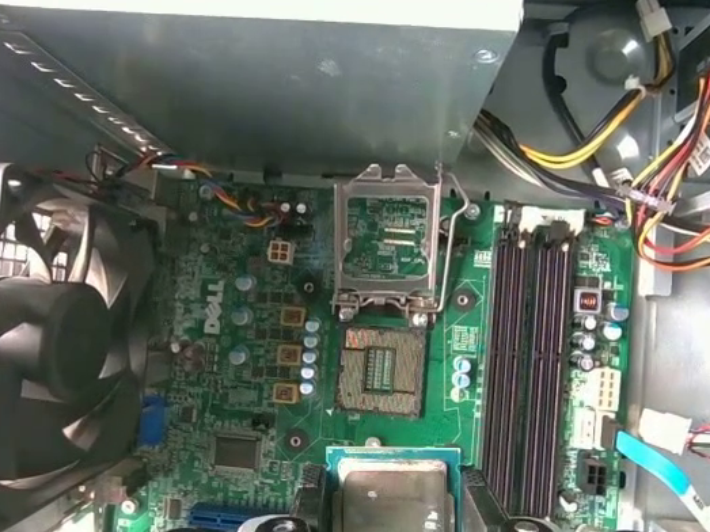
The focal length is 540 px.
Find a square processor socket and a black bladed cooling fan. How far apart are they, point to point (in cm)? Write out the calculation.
Square processor socket: at (383, 373), depth ~ 25.8 cm
Black bladed cooling fan: at (46, 357), depth ~ 15.2 cm
Difference across the image ~ 10.4 cm
Depth difference = 25.8 - 15.2 = 10.6 cm
Total distance = sqrt(difference across the image**2 + depth difference**2) = sqrt(10.4**2 + 10.6**2) = 14.8 cm
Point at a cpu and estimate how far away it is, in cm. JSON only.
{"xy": [391, 516], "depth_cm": 14.9}
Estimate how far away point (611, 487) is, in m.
0.250
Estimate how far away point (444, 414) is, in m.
0.258
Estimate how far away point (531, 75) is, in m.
0.274
